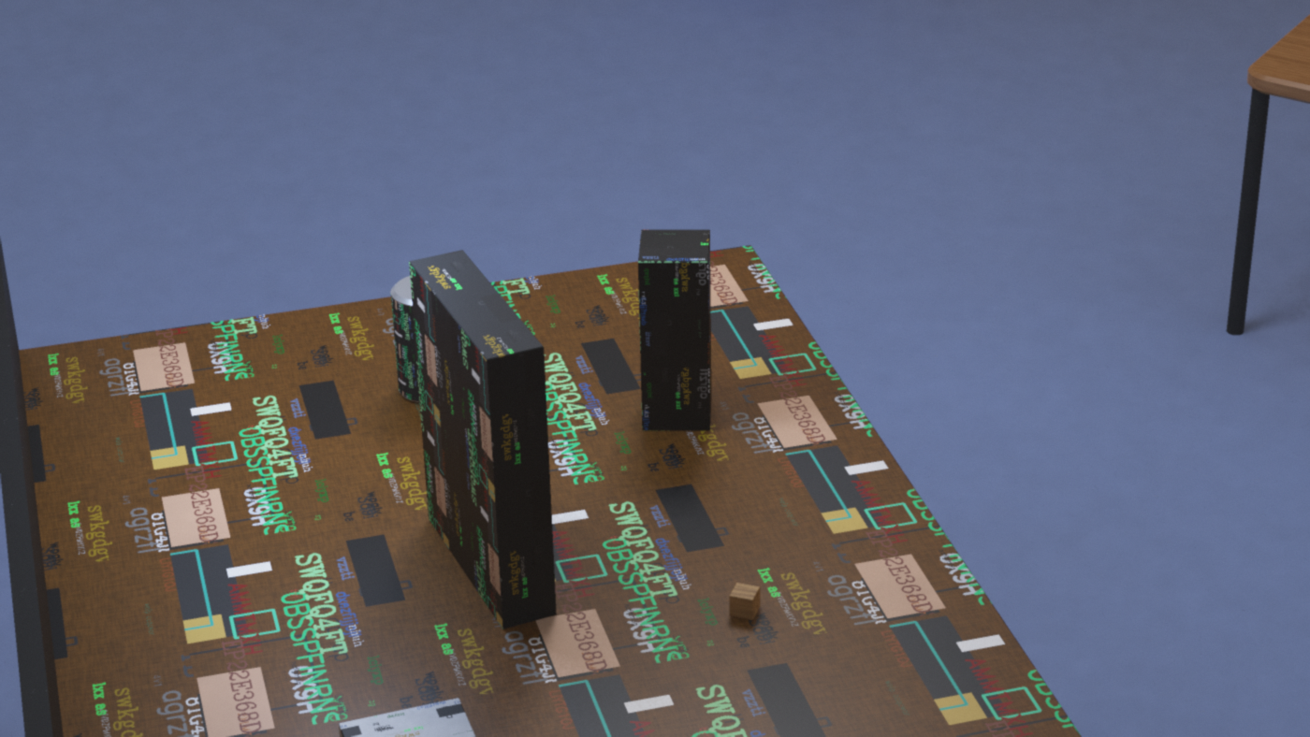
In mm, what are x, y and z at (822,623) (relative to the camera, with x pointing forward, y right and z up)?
(2294, 151, -229)

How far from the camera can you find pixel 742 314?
279.3cm

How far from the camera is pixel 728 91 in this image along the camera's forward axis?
5045 millimetres

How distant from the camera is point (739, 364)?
2.700 metres

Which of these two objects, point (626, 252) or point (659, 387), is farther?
point (626, 252)

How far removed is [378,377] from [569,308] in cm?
24.4

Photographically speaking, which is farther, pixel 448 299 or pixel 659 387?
pixel 659 387

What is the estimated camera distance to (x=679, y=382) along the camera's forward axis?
2.556 meters

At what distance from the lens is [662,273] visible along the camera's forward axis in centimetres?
249.5

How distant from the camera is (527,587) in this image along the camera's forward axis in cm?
228.3

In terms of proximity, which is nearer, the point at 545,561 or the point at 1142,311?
the point at 545,561

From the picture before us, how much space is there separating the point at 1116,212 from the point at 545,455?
8.289ft

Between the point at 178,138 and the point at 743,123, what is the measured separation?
3.559ft

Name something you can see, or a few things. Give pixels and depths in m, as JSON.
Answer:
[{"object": "cube", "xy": [744, 600], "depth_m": 2.292}]

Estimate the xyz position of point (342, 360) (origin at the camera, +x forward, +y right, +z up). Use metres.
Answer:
(2.723, -0.333, 0.008)

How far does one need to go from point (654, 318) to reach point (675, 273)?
2.14 inches

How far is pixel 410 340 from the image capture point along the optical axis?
8.535 ft

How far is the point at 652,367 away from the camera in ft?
8.360
